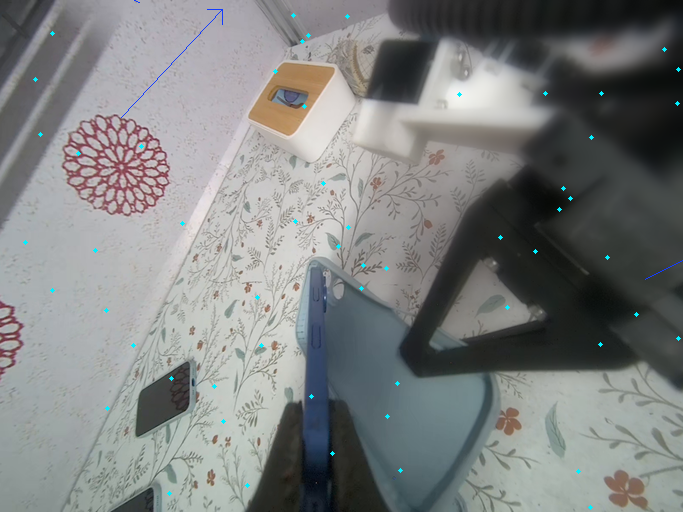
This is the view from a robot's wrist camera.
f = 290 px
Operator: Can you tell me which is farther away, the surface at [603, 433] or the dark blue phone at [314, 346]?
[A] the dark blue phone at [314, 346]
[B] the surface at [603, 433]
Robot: [B] the surface at [603, 433]
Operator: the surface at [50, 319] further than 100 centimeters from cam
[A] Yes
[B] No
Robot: [B] No
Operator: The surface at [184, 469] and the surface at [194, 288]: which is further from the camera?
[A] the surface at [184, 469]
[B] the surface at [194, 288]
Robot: [B] the surface at [194, 288]
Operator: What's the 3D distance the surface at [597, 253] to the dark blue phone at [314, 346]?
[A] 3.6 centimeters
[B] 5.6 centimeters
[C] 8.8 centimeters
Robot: [C] 8.8 centimeters
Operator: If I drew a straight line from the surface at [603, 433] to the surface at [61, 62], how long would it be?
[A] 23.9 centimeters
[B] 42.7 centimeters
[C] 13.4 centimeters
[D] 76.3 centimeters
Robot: [D] 76.3 centimeters
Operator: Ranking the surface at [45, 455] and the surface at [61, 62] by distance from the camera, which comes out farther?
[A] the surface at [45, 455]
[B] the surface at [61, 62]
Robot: [A] the surface at [45, 455]
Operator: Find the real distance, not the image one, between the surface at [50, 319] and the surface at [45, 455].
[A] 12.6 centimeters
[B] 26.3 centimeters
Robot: [B] 26.3 centimeters
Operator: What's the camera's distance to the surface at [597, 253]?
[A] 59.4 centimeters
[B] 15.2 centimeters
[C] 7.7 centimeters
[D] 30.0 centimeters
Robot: [C] 7.7 centimeters
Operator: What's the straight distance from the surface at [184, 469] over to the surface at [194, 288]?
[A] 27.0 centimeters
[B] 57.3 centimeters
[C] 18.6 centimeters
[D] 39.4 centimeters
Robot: [A] 27.0 centimeters
